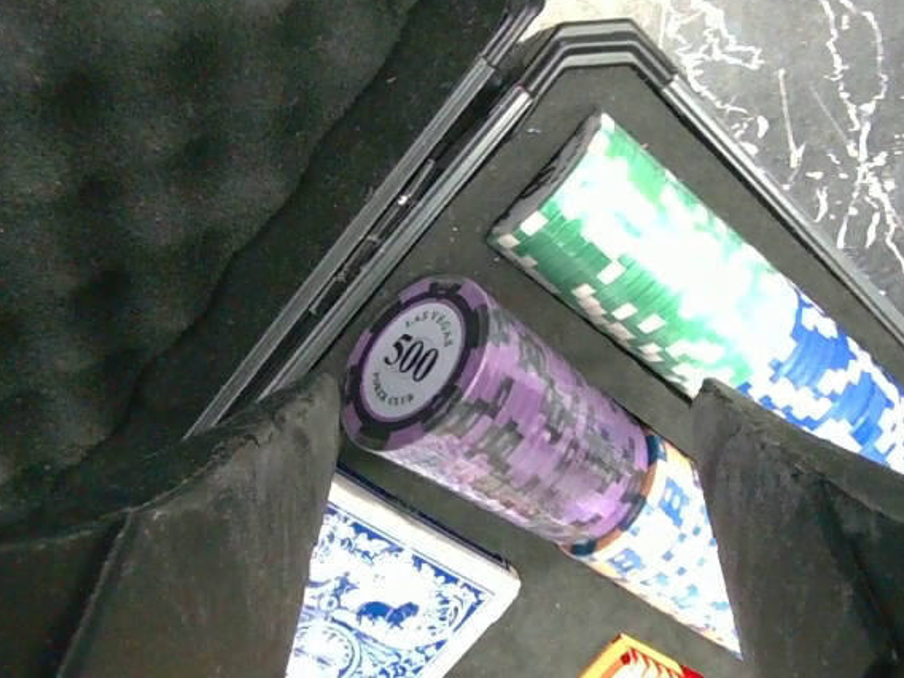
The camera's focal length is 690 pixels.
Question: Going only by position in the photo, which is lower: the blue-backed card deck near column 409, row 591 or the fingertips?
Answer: the blue-backed card deck near column 409, row 591

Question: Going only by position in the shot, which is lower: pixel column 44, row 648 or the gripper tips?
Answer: pixel column 44, row 648

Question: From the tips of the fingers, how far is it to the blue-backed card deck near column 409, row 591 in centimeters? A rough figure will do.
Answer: 6

